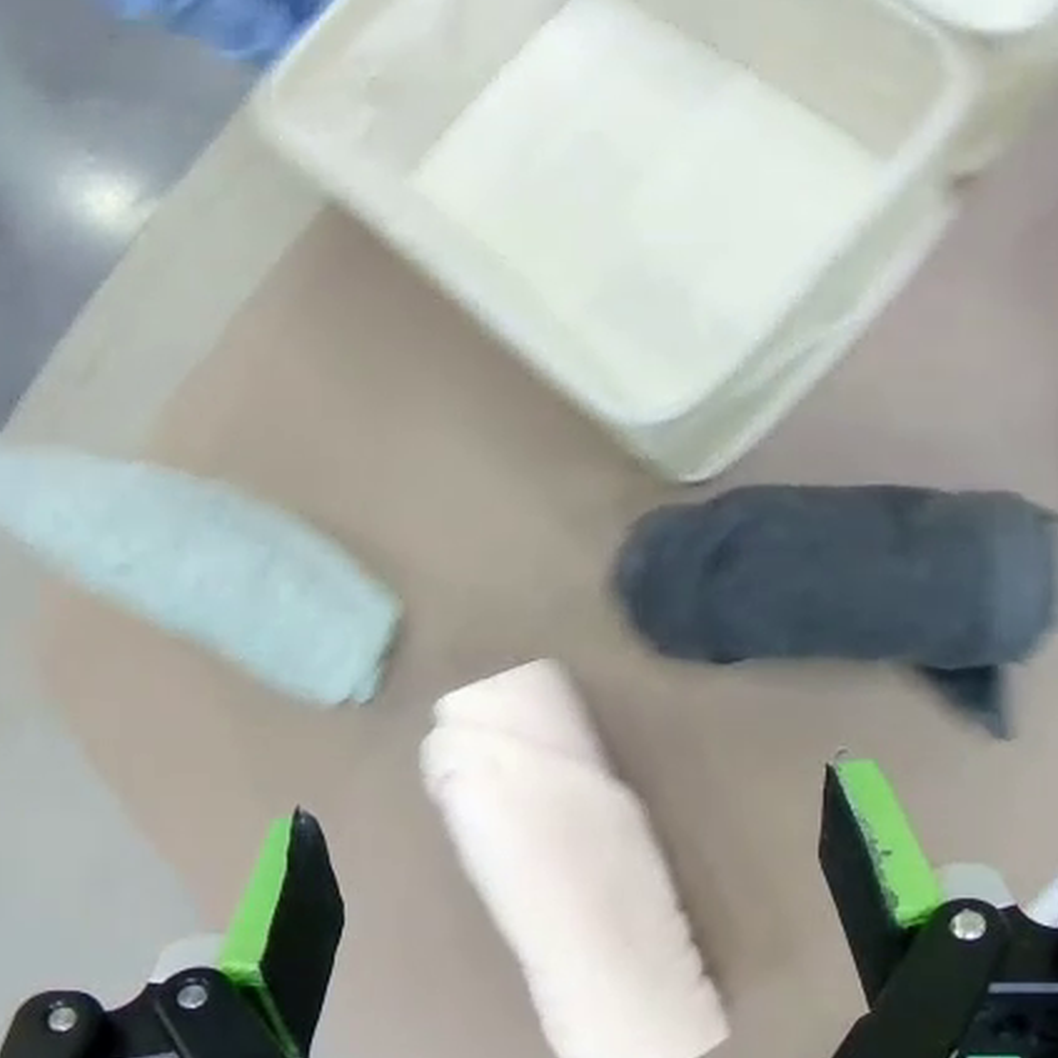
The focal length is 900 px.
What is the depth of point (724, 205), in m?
0.46
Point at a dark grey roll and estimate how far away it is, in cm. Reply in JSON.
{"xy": [936, 582], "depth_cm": 35.1}
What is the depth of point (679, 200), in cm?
47.0
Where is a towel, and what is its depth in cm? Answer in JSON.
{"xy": [555, 839], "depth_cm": 40.2}
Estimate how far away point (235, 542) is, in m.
0.47
